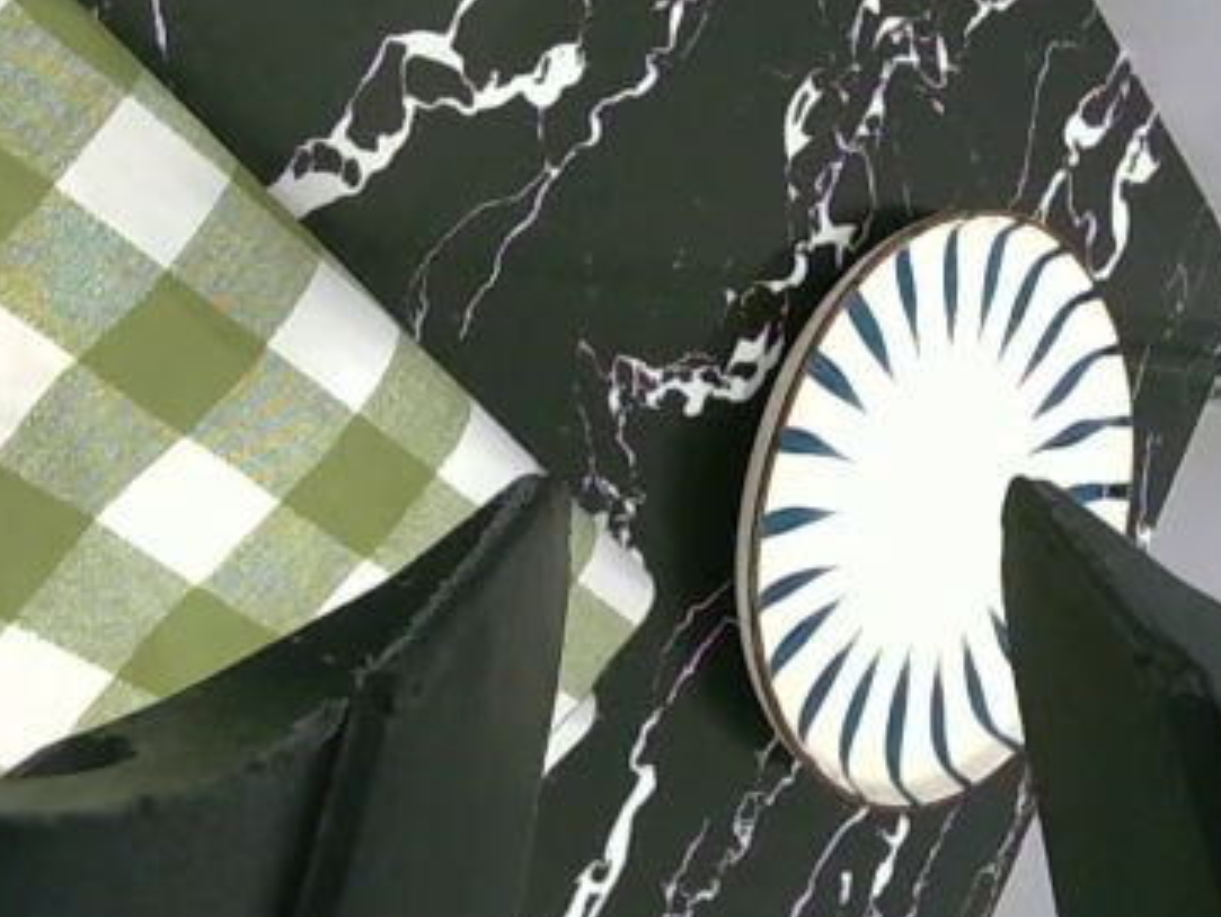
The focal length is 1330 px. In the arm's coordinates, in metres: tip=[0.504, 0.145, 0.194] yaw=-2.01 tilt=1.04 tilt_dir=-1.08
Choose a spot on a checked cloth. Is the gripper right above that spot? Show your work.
Checked cloth: pixel (55, 421)
Where the gripper would land: (205, 377)
Gap right in the picture ≈ -0.026 m
Gap up in the picture ≈ -0.007 m
Picture right, in the arm's axes = (cos(yaw), sin(yaw)) = (cos(-2.01), sin(-2.01)) = (-0.425, -0.905)
Picture up, in the arm's axes = (-sin(yaw), cos(yaw)) = (0.905, -0.425)
Move = gap right * picture right + gap up * picture up = -0.026 * (-0.425, -0.905) + (-0.007) * (0.905, -0.425) = (0.005, 0.027) m
Target = tip + move = (0.504, 0.145) + (0.005, 0.027) = (0.509, 0.172) m
Length of the move = sqrt(0.005^2 + 0.027^2) = 0.027 m
Lined up (within 0.02 m)? 0.027 >= 0.02, so no
